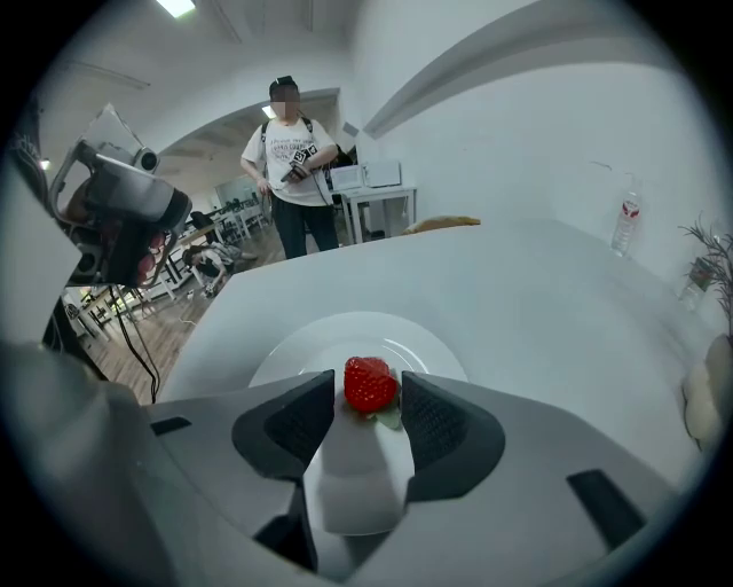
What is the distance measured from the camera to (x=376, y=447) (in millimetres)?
76

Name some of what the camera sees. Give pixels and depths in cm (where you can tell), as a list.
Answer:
- red strawberry (369, 384): 9.5 cm
- person (292, 162)
- clear bottle (624, 224)
- white plate (299, 350): 13.2 cm

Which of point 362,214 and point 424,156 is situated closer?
point 424,156

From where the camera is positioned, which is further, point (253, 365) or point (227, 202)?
point (227, 202)

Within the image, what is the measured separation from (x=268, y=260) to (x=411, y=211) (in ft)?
6.862

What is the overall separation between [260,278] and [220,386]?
20.0cm

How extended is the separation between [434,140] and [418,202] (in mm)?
505

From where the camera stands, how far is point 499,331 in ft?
0.426

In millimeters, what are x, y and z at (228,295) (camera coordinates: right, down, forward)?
(-226, 6, 239)

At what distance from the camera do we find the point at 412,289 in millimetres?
197

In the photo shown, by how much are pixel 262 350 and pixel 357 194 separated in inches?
55.17

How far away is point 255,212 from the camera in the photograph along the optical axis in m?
3.931

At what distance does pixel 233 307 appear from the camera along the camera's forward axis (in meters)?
0.208

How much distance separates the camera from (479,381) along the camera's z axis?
0.328 ft

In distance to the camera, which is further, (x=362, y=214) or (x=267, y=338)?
(x=362, y=214)

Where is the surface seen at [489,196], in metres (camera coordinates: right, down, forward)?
(0.593, -0.457, 0.671)

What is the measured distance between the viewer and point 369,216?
2275mm

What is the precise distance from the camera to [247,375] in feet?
0.402
